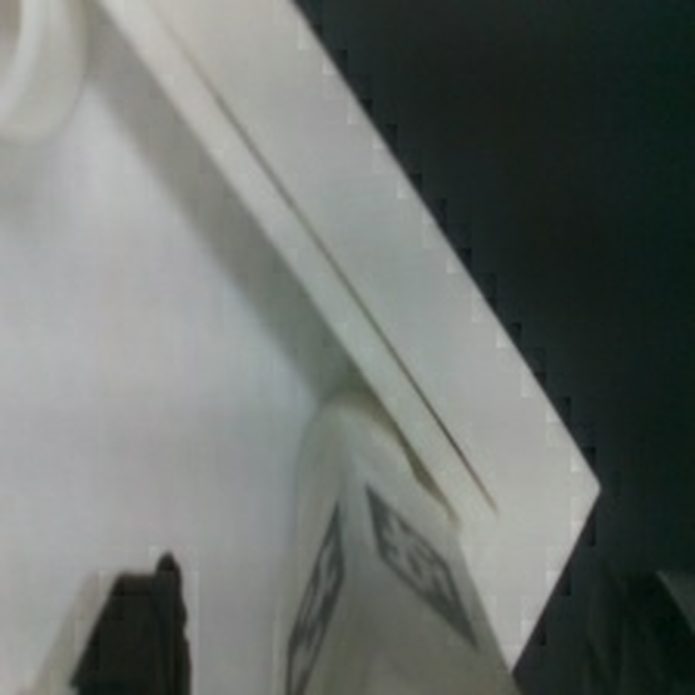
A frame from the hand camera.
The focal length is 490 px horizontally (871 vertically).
Estimate the camera's range to the point at (x=463, y=327). Answer: 12.0 centimetres
the point at (x=355, y=271) further from lens than the point at (x=76, y=349) Answer: nope
Depth of the point at (x=26, y=376) from the viewer? Answer: 13.9 centimetres
The point at (x=560, y=532) — depth? Answer: 12.7 centimetres
Does the point at (x=622, y=206) lie beyond 7 centimetres of the camera? Answer: yep
how far is the point at (x=221, y=107) from the point at (x=355, y=271) in real life Answer: 3.7 centimetres
Less than 5 centimetres between the lens and the point at (x=221, y=107)? Answer: nope
